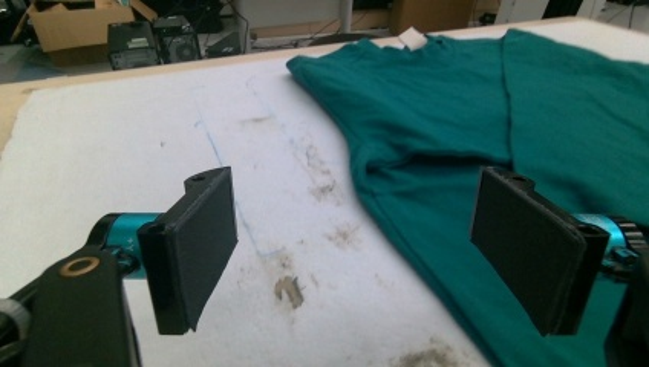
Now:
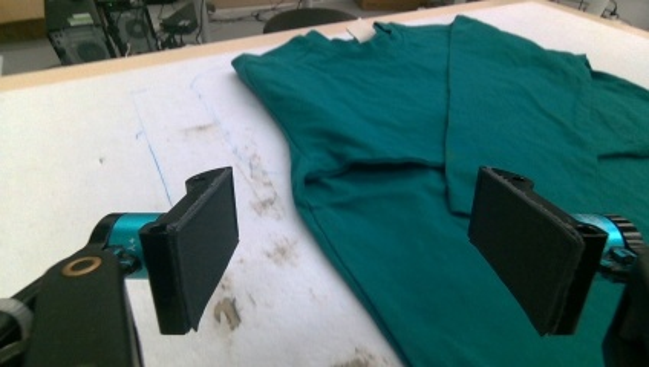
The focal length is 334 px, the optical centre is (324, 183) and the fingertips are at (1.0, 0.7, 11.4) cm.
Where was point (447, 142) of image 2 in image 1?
[512, 141]
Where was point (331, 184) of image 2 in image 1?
[392, 174]
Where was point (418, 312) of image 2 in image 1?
[500, 304]
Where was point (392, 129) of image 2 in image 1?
[452, 126]
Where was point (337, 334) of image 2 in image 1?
[409, 321]
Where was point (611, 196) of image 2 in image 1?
out of view
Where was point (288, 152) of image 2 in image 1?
[345, 143]
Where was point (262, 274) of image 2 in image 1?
[324, 256]
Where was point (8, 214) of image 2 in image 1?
[75, 187]
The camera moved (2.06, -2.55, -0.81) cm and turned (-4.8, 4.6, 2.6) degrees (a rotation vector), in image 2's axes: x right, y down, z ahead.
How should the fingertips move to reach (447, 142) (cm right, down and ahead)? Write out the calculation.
In image 1: (512, 141)
Lens distortion: small
Without the rotation = (512, 141) rotated by (4.8, -4.6, -2.6) degrees = (478, 107)
Parallax in y = 107 − 142 = -35 px
Pixels from centre = 107 − 183 = -76 px
Depth = (focal length × move down − pixels from centre × move ahead) / parallax = (334 × (-2.55) − (-76) × (-0.81)) / (-35) = (-851.7 − 61.56) / (-35) = -913.26 / (-35) = 26.1 cm
Right of the camera = (x − centre x) × depth / focal length = (447 − 324) × 26.1 / 334 = 9.6 cm
Down from the camera = (y − centre y) × depth / focal length = (142 − 183) × 26.1 / 334 = -3.2 cm
From the fingertips = (right, down, depth) − fingertips = (9.6, -3.2, 26.1) − (1.0, 0.7, 11.4) = (8.6, -3.9, 14.7) cm
Between the fingers? no
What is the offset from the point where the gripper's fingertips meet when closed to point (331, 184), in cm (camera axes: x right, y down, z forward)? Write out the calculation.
In image 1: (392, 174)
Lens distortion: small
Without the rotation = (392, 174) rotated by (4.8, -4.6, -2.6) degrees = (364, 144)
Parallax in y = 144 − 184 = -40 px
Pixels from centre = 144 − 183 = -39 px
Depth = (focal length × move down − pixels from centre × move ahead) / parallax = (334 × (-2.55) − (-39) × (-0.81)) / (-40) = (-851.7 − 31.59) / (-40) = -883.29 / (-40) = 22.1 cm
Right of the camera = (x − centre x) × depth / focal length = (331 − 324) × 22.1 / 334 = 0.5 cm
Down from the camera = (y − centre y) × depth / focal length = (184 − 183) × 22.1 / 334 = 0.1 cm
From the fingertips = (right, down, depth) − fingertips = (0.5, 0.1, 22.1) − (1.0, 0.7, 11.4) = (-0.5, -0.6, 10.7) cm
Between the fingers? no
